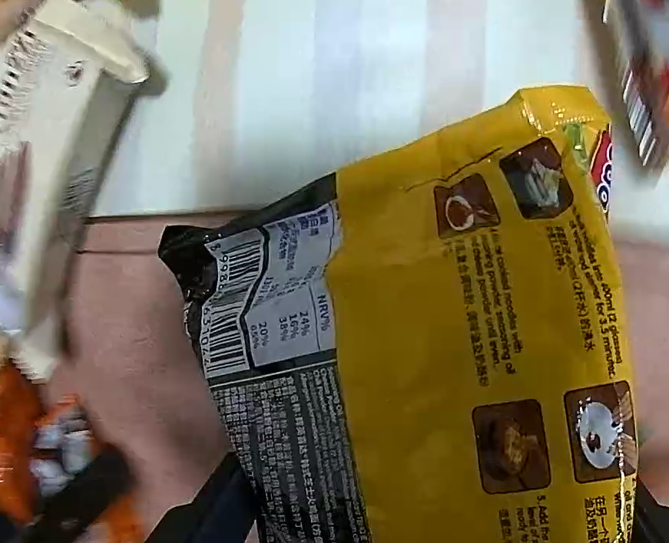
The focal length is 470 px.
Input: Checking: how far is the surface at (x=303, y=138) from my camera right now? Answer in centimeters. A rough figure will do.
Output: Approximately 11 centimeters.
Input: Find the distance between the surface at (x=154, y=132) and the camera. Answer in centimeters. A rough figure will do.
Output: Approximately 12 centimeters.
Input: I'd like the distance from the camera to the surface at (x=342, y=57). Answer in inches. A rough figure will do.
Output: Approximately 4 inches.
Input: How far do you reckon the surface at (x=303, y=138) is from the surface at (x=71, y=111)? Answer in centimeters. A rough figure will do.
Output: Approximately 7 centimeters.
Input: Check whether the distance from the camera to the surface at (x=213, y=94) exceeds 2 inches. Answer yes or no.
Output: Yes.
